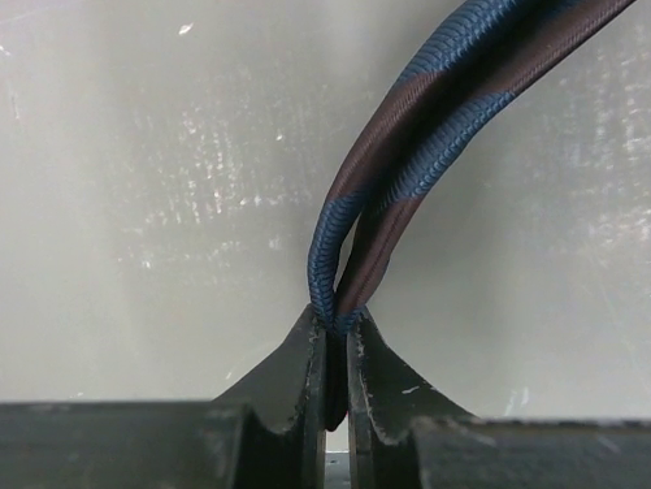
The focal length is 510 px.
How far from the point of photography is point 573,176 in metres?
0.135

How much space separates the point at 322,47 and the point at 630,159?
87 millimetres

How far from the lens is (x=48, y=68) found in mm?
157

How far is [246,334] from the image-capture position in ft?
0.555

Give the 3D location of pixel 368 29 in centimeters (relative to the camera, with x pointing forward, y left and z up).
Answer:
(13.5, -1.1, 5.7)

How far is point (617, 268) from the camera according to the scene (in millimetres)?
139

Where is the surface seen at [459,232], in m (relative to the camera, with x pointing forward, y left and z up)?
(0.145, -0.038, 0.004)

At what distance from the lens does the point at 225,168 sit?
0.154 metres

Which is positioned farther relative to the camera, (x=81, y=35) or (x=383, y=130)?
(x=81, y=35)

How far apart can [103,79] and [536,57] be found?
12.2 cm

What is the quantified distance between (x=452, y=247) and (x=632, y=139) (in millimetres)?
54

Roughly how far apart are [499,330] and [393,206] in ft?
0.196

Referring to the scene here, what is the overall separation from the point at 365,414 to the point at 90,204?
0.131m

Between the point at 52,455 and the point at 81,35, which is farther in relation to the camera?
the point at 81,35

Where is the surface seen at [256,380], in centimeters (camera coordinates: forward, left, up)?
(8.9, 1.2, -2.4)

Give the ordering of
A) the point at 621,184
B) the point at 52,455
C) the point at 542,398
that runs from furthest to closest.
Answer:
the point at 542,398 → the point at 621,184 → the point at 52,455

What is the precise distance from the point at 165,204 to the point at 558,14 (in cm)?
12.0

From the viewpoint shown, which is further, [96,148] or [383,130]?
[96,148]

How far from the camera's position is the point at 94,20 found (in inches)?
5.89

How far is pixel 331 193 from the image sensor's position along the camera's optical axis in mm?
122

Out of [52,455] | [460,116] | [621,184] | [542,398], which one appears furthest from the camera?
[542,398]

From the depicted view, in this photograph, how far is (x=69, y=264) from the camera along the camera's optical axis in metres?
0.175

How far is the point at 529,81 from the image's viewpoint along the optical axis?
0.107 meters
